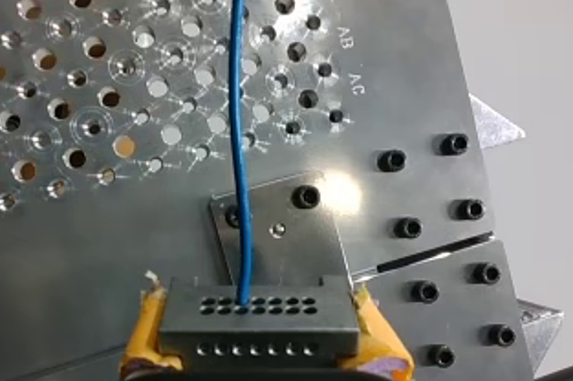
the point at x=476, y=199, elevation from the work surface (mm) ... 0
